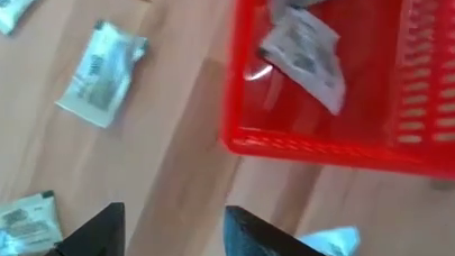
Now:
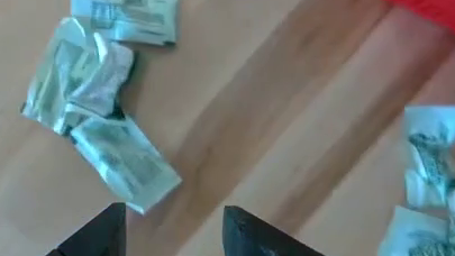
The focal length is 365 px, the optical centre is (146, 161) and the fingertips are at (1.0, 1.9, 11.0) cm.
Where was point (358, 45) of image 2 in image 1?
[231, 185]
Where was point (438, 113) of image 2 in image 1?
[324, 237]
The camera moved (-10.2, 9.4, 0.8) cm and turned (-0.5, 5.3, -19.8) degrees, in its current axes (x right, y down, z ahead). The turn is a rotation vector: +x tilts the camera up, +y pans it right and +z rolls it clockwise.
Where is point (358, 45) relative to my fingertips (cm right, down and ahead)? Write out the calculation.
In image 1: (231, 185)
Lens distortion: small
Corrected for the turn = (231, 185) rotated by (0.5, -5.3, 19.8) degrees = (184, 203)
Parallax in x = 184 - 358 = -174 px
Pixels from centre = 184 - 146 = 38 px
Depth = (focal length * move right - pixels from centre * move ahead) / parallax = (365 * (-10.2) - 38 * 0.8) / (-174) = (-3723 - 30.4) / (-174) = -3753.4 / (-174) = 21.6 cm
Right of the camera: about 12.7 cm
Down from the camera: about -7.0 cm
From the fingertips = (right, down, depth) - fingertips = (12.7, -7.0, 21.6) - (1.0, 1.9, 11.0) = (11.7, -8.9, 10.6) cm
Between the fingers? no
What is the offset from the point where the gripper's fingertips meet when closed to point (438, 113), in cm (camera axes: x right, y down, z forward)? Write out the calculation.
In image 1: (324, 237)
Lens distortion: small
Corrected for the turn = (324, 237) rotated by (0.5, -5.3, 19.8) degrees = (250, 279)
Parallax in x = 250 - 438 = -188 px
Pixels from centre = 250 - 146 = 104 px
Depth = (focal length * move right - pixels from centre * move ahead) / parallax = (365 * (-10.2) - 104 * 0.8) / (-188) = (-3723 - 83.2) / (-188) = -3806.2 / (-188) = 20.2 cm
Right of the camera: about 16.4 cm
Down from the camera: about -2.7 cm
From the fingertips = (right, down, depth) - fingertips = (16.4, -2.7, 20.2) - (1.0, 1.9, 11.0) = (15.4, -4.6, 9.2) cm
Between the fingers? no
